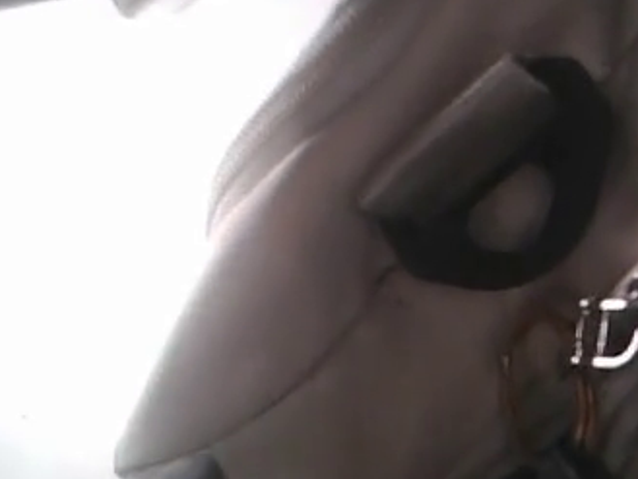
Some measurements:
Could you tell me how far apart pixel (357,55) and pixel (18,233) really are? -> That's roughly 50.4 centimetres.
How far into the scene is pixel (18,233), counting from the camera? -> It's roughly 62.0 centimetres from the lens.
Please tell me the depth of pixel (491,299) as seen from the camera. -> 16.4 centimetres, roughly.
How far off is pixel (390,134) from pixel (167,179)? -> The distance is about 36.6 centimetres.
